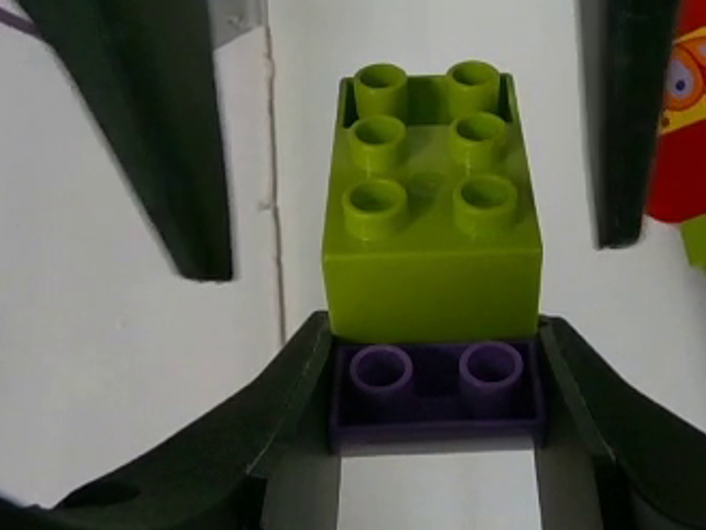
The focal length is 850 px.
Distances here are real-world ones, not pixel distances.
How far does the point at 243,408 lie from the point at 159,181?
0.120ft

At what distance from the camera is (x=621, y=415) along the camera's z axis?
0.315 ft

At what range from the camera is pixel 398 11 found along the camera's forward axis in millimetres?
487

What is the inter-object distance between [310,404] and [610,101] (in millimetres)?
55

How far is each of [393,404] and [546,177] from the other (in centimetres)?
30.3

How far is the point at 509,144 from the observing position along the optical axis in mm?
134

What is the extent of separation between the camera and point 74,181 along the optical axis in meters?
0.69

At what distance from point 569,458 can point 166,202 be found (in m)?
0.07

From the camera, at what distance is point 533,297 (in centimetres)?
12.5

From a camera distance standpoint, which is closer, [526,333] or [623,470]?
[623,470]

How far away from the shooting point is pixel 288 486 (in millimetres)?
91

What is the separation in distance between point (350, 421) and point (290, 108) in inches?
16.89

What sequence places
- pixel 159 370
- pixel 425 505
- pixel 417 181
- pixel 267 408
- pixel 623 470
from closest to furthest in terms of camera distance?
pixel 623 470, pixel 267 408, pixel 417 181, pixel 425 505, pixel 159 370

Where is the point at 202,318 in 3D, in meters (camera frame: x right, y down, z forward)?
(-0.095, 0.034, 0.560)

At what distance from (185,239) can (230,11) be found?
0.49 metres

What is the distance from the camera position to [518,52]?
0.43 metres

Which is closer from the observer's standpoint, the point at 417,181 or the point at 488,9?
the point at 417,181

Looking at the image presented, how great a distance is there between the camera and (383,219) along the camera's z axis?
4.74 inches

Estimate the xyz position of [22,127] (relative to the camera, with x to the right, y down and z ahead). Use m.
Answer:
(-0.283, -0.120, 0.760)

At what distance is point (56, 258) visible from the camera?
690mm

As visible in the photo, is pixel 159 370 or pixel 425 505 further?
pixel 159 370

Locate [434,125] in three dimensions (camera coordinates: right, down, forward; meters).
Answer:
(0.014, -0.023, 0.140)

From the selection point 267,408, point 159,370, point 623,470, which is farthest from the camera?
point 159,370
